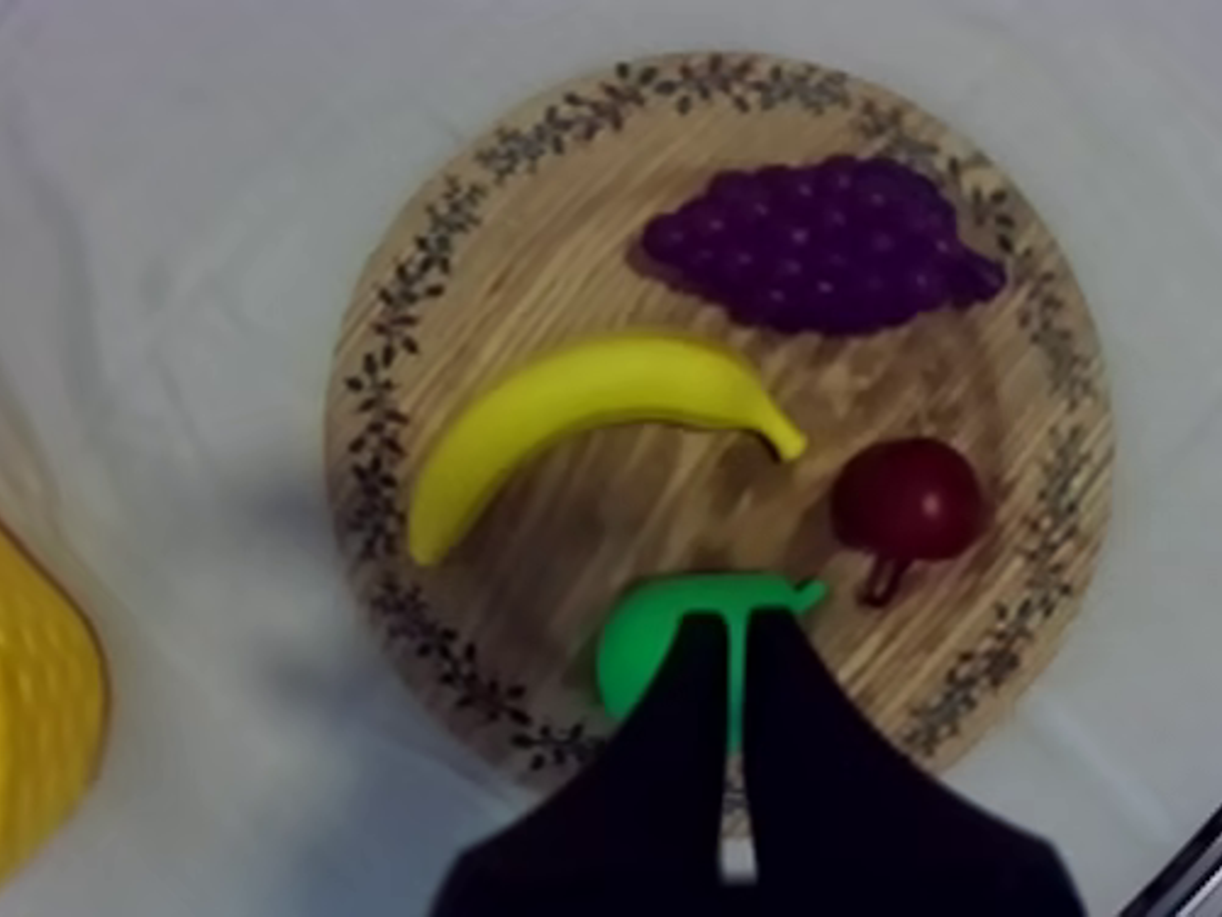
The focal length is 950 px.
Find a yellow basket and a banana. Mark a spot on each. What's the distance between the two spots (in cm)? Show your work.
Yellow basket: pixel (1, 659), depth ≈ 27.1 cm
Banana: pixel (628, 376), depth ≈ 36.5 cm
Offset across the image ≈ 25.7 cm
Depth offset = 36.5 - 27.1 = 9.4 cm
Distance = √(offset across the image² + depth offset²) = √(25.7² + 9.4²) = 27.4 cm
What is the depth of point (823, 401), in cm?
40.1
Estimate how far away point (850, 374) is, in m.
0.402
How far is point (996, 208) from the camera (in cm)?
40.2
